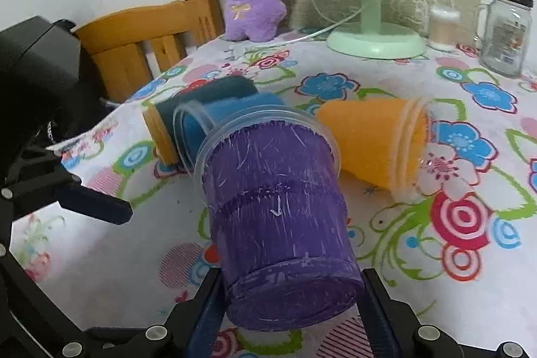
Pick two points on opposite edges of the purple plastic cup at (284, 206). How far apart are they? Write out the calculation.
Physical size ≈ 5.4 cm
Opposite edges: (209, 225), (341, 193)
Size in pixels = √((341 - 209)² + (225 - 193)²) = 136 px
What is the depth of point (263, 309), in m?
0.101
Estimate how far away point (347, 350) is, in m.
0.144
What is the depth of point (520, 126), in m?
0.262
